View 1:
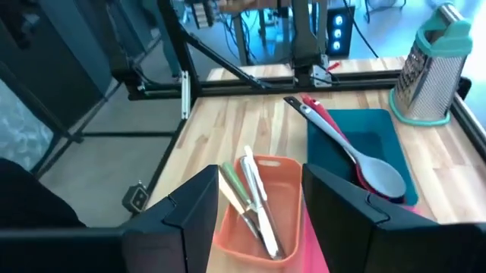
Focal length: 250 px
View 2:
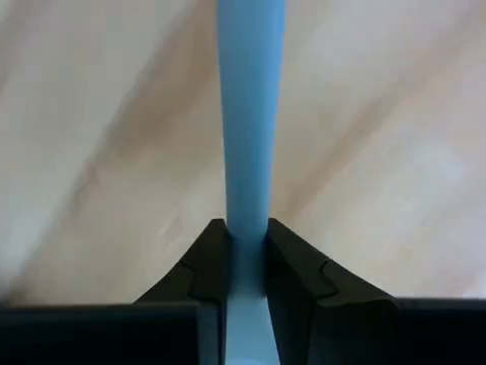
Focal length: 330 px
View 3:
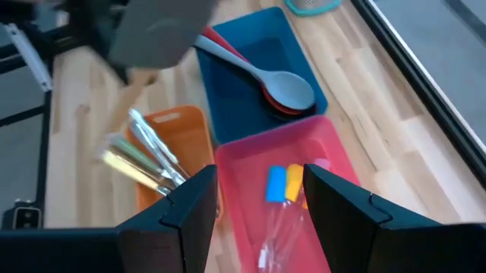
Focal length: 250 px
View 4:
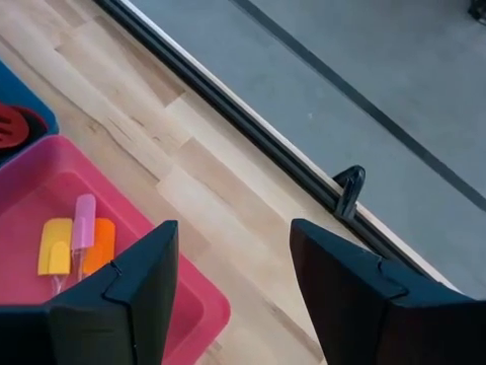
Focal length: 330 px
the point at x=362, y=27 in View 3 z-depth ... 20.3 in
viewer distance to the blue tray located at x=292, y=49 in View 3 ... 19.2 in
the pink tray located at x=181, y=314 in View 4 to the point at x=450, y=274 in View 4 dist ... 59.4 in
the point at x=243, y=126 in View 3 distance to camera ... 18.5 in
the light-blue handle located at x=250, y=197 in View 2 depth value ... 3.4 in
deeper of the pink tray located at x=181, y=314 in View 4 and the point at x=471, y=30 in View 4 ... The point at x=471, y=30 in View 4
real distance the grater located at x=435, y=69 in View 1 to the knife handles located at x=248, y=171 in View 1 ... 17.9 in
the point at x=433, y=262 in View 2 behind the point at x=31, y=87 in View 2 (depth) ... 1.0 in
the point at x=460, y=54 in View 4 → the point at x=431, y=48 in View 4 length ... 7.9 in
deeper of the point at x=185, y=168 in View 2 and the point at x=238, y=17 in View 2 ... The point at x=185, y=168 in View 2
